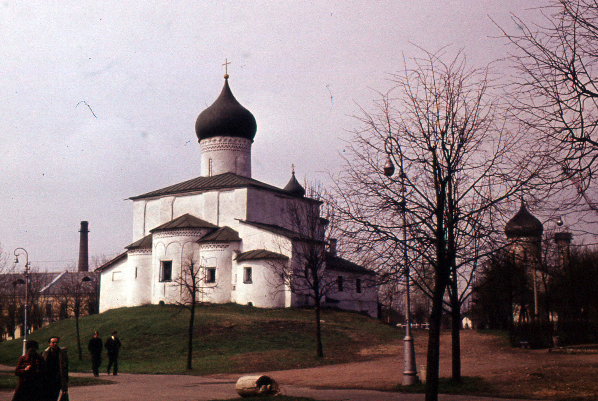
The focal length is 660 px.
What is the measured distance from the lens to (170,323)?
4013 centimetres

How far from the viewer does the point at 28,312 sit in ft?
244

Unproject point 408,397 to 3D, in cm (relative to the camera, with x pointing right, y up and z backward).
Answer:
(258, -465, -1550)

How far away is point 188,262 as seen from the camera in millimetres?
50539

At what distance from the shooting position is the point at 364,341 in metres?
35.6

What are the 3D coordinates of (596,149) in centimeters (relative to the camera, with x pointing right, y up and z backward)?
(408, 71, -900)

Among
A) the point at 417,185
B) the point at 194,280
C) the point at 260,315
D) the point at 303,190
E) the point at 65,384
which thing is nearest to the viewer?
the point at 65,384

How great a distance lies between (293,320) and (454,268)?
83.8ft

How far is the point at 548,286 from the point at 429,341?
4056 cm

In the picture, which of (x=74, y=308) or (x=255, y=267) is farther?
(x=74, y=308)

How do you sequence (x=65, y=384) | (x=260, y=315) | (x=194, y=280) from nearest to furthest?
(x=65, y=384) → (x=194, y=280) → (x=260, y=315)

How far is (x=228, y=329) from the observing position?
1484 inches

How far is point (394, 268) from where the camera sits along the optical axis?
1551cm

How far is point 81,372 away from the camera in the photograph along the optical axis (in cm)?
2917

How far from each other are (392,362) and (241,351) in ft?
29.1

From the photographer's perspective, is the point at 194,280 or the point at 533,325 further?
the point at 194,280

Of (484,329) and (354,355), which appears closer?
(354,355)

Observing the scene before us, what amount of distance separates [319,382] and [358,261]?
23.8 feet

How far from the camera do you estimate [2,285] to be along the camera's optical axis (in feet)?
181

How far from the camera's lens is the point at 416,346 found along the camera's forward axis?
32445mm

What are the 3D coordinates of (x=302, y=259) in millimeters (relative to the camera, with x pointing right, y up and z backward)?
(230, -4347, -48434)

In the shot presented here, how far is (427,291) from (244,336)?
51.2 ft

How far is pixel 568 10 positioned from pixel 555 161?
6.87 ft
